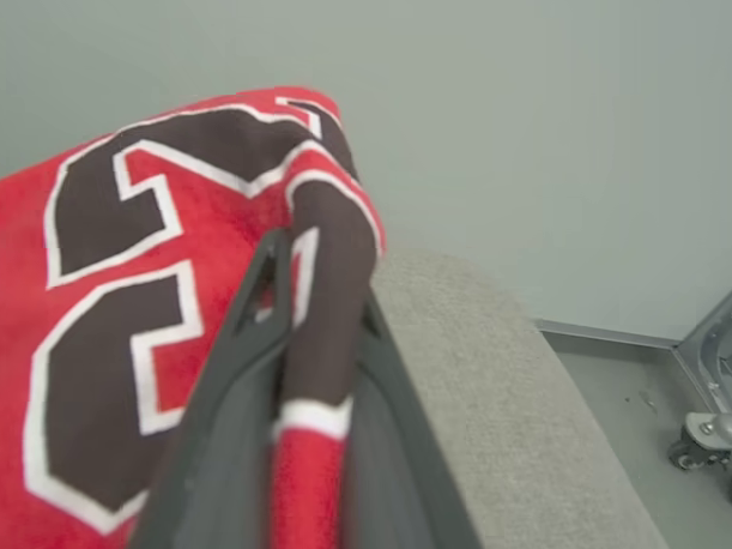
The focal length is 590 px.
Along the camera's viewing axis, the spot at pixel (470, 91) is 0.540 m out.
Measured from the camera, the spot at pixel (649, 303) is 0.813 m away.
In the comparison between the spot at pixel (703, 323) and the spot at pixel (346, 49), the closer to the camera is the spot at pixel (346, 49).
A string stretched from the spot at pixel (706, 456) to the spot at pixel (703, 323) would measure 0.186 m.
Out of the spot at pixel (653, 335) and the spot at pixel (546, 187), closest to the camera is the spot at pixel (546, 187).
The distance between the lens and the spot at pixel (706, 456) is 0.764 m.
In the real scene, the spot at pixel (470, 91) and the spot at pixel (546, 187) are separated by 0.157 m, point to point.
